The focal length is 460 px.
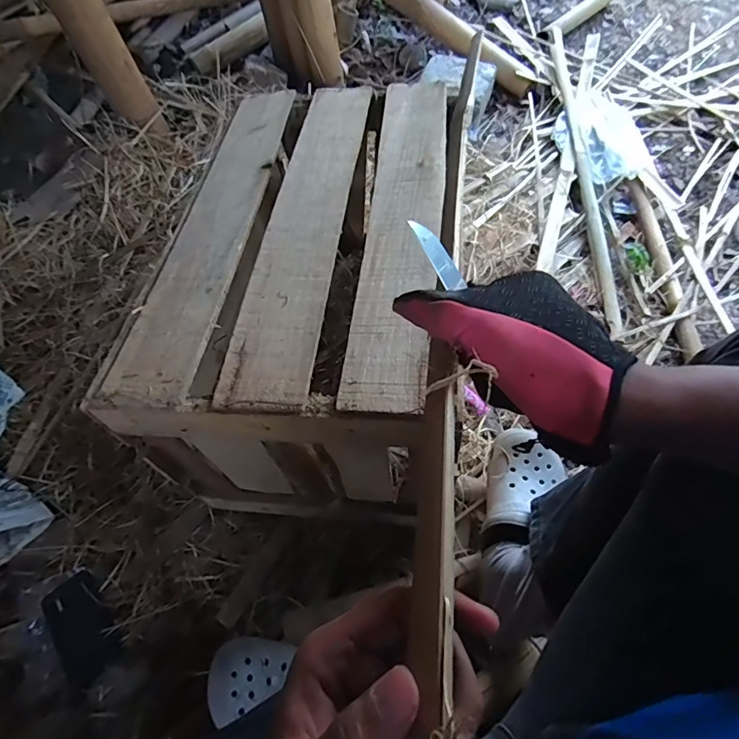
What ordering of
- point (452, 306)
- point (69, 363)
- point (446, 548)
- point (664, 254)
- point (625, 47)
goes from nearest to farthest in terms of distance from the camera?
point (446, 548) < point (452, 306) < point (69, 363) < point (664, 254) < point (625, 47)

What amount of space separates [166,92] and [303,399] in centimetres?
120.1

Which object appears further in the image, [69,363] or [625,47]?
[625,47]

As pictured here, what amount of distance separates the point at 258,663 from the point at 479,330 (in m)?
0.557

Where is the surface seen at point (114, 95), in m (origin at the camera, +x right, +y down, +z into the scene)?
(-0.610, -0.655, 1.103)

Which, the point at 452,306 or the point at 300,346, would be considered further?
the point at 300,346

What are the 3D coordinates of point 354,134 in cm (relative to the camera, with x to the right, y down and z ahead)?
(-2.3, -34.5, 67.9)

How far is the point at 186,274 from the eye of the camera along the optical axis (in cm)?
54.8

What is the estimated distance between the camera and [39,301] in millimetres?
1006

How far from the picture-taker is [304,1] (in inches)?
48.89

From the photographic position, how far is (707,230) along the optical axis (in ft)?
3.556

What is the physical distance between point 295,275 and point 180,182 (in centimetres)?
81.5

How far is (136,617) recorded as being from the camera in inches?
29.09

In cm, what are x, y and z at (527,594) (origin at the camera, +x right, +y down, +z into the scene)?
(19.1, 27.1, 56.3)

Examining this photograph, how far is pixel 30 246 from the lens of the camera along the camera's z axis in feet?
3.432

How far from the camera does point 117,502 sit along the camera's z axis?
857 millimetres

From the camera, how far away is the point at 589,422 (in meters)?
0.243

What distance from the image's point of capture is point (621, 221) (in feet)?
3.710

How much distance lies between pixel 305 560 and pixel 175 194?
0.913 metres

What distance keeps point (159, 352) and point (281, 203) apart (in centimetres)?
25.6

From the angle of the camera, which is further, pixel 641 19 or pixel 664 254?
pixel 641 19

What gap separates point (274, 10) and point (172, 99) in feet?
1.465

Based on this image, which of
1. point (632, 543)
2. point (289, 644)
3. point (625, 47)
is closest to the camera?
point (632, 543)
